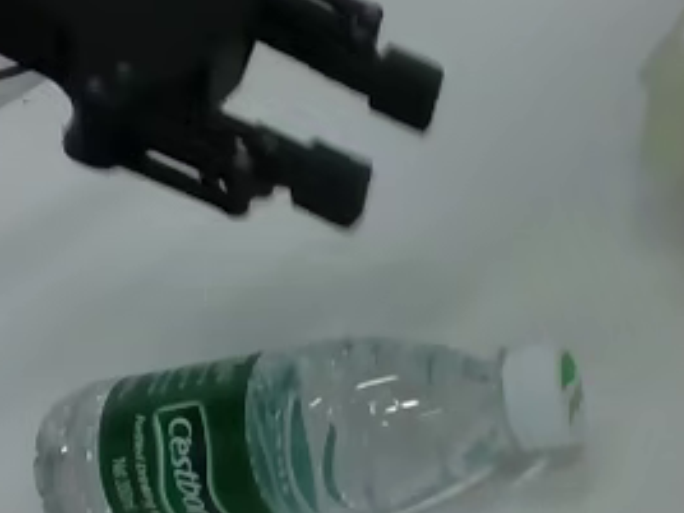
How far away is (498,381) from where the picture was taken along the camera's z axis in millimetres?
464

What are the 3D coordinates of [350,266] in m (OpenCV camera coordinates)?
(0.004, 0.004, 0.643)

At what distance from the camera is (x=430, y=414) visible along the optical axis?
0.468m

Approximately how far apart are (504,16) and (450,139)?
0.399 feet

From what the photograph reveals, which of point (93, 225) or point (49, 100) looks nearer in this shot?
point (93, 225)

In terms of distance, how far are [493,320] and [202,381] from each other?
5.12 inches

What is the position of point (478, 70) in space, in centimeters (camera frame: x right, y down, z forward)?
(6.7, -9.1, 75.8)

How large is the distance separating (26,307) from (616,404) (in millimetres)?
328

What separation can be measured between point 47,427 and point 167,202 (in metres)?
0.270

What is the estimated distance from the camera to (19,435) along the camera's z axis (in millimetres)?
629

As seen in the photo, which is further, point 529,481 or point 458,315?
point 458,315

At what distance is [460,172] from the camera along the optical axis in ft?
2.218

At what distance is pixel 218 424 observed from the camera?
0.473m

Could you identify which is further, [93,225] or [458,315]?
[93,225]

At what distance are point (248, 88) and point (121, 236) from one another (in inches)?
5.56

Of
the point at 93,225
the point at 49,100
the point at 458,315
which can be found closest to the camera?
the point at 458,315

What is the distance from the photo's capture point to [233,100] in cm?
84.1

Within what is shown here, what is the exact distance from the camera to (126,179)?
80.5 centimetres

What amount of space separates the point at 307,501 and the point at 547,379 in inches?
3.26

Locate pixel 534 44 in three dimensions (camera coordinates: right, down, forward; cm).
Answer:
(9.4, -10.3, 75.6)

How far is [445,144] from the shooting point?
2.314 ft

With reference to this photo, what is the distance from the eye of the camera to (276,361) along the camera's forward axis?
484mm

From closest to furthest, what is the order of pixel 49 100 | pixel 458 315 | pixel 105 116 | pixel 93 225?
pixel 105 116 < pixel 458 315 < pixel 93 225 < pixel 49 100
